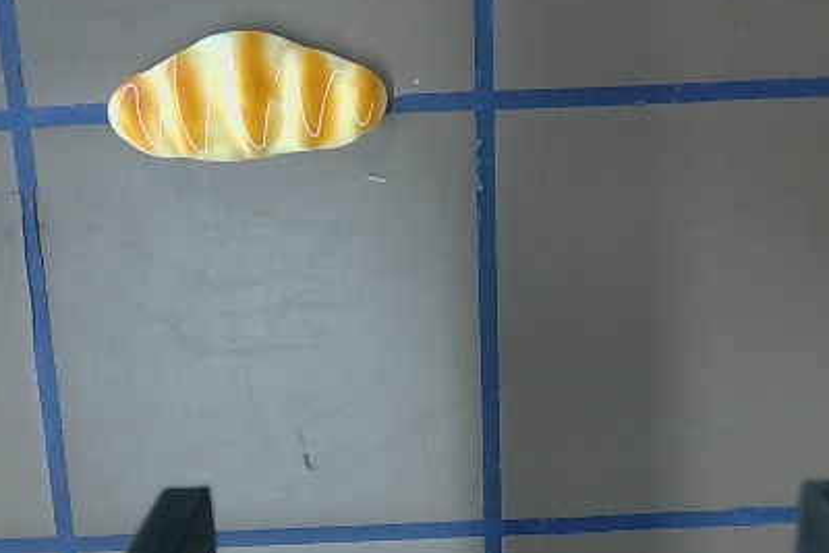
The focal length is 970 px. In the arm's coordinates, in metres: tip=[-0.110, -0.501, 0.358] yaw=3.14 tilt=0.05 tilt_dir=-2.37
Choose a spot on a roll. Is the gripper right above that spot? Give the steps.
Roll: at (251, 100)
Spot straight below the gripper: (450, 221)
Error right in the picture ≈ -0.095 m
Error up in the picture ≈ 0.066 m
Picture right, in the arm's axes = (cos(yaw), sin(yaw)) = (cos(3.14), sin(3.14)) = (-1.000, 0.002)
Picture up, in the arm's axes = (-sin(yaw), cos(yaw)) = (-0.002, -1.000)
Move = error right × picture right + error up × picture up = -0.095 × (-1.000, 0.002) + 0.066 × (-0.002, -1.000) = (0.095, -0.066) m
New position = tip + move = (-0.110, -0.501) + (0.095, -0.066) = (-0.015, -0.567) m
Length of the move = √(0.095² + (-0.066)²) = 0.116 m
Lined up (within 0.02 m)? 0.116 ≥ 0.02, so no
